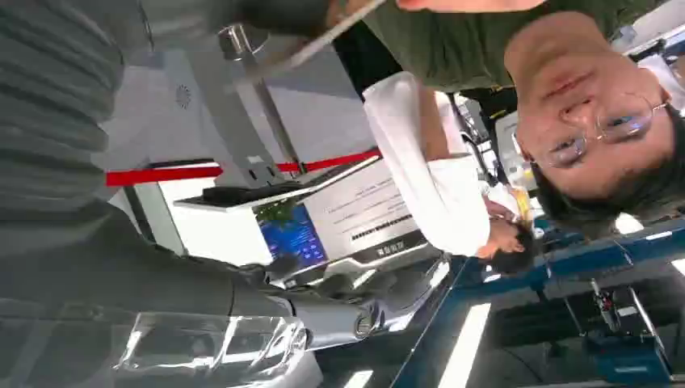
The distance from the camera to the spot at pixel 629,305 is 146 centimeters.
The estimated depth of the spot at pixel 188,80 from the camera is 132 centimeters.
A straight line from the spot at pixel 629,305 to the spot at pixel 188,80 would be 201 centimeters long.
